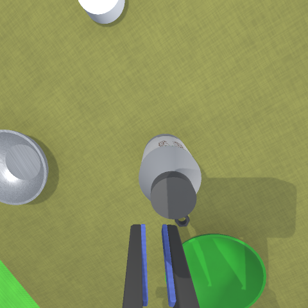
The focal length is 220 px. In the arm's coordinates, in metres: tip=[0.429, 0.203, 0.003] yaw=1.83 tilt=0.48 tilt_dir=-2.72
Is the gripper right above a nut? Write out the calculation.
Nut: at (183, 222)
Going straight down, the gripper lands at: (153, 204)
Error right in the image ~ 0.039 m
Error up in the image ~ -0.084 m
Image right, in the arm's axes = (cos(yaw), sin(yaw)) = (cos(1.83), sin(1.83)) = (-0.256, 0.967)
Image up, in the arm's axes = (-sin(yaw), cos(yaw)) = (-0.967, -0.256)
Move = error right * image right + error up * image up = 0.039 * (-0.256, 0.967) + (-0.084) * (-0.967, -0.256) = (0.071, 0.059) m
Target = tip + move = (0.429, 0.203) + (0.071, 0.059) = (0.500, 0.262) m
Distance to move = sqrt(0.071**2 + 0.059**2) = 0.092 m
Lined up (within 0.02 m)? 0.092 >= 0.02, so no
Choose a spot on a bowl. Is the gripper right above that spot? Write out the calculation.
Bowl: at (224, 271)
Going straight down, the gripper lands at: (153, 204)
Error right in the image ~ 0.095 m
Error up in the image ~ -0.152 m
Image right, in the arm's axes = (cos(yaw), sin(yaw)) = (cos(1.83), sin(1.83)) = (-0.256, 0.967)
Image up, in the arm's axes = (-sin(yaw), cos(yaw)) = (-0.967, -0.256)
Move = error right * image right + error up * image up = 0.095 * (-0.256, 0.967) + (-0.152) * (-0.967, -0.256) = (0.123, 0.131) m
Target = tip + move = (0.429, 0.203) + (0.123, 0.131) = (0.552, 0.334) m
Distance to move = sqrt(0.123**2 + 0.131**2) = 0.180 m
Lined up (within 0.02 m)? 0.180 >= 0.02, so no
